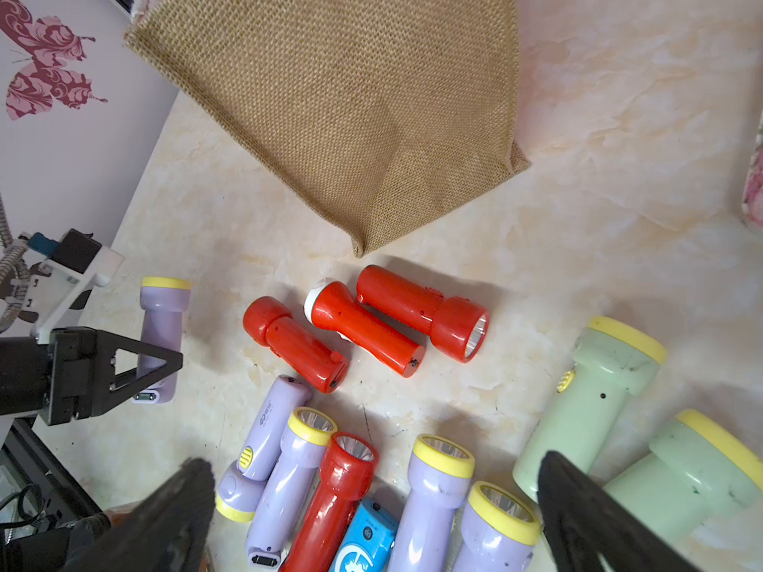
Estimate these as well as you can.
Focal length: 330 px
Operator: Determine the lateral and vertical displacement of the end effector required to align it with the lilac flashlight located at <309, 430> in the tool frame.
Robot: left 5.9 centimetres; down 14.7 centimetres
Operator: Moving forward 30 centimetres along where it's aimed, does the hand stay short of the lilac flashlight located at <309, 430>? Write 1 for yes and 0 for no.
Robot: 0
